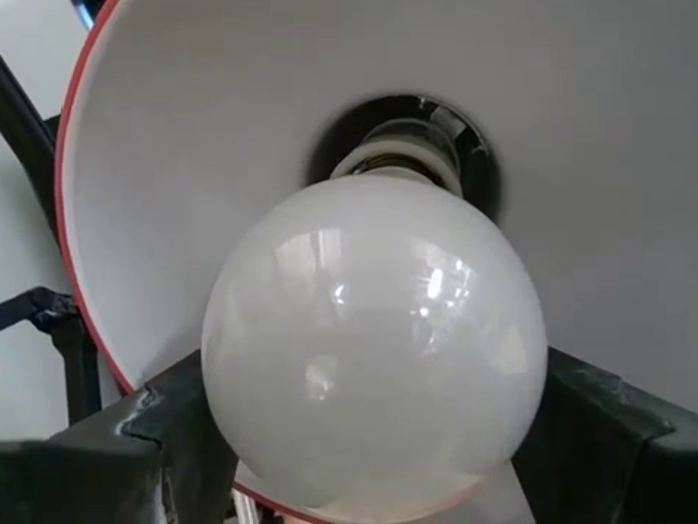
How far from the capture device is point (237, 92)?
0.443 ft

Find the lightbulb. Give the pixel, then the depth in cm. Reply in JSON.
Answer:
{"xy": [377, 342], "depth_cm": 6.7}

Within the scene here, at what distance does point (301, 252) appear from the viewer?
71 millimetres

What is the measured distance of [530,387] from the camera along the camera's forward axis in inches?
2.87

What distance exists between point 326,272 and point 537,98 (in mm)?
94

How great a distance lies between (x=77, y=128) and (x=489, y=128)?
112 millimetres

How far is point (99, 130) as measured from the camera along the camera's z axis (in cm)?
11.3

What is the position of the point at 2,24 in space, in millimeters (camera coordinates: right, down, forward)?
(-1993, -1366, 2583)

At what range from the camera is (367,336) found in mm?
67

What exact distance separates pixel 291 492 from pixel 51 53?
11.242 feet

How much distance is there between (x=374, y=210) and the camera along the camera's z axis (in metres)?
0.074

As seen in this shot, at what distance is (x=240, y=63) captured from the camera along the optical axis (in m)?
0.129

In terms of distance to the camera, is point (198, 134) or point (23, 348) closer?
point (198, 134)

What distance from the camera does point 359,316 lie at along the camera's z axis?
6.7 cm

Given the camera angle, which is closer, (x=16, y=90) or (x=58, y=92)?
(x=16, y=90)

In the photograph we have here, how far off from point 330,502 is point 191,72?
10.9 centimetres

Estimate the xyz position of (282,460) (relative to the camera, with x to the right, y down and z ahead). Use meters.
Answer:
(-0.010, 0.029, 0.068)

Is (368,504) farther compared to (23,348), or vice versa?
(23,348)
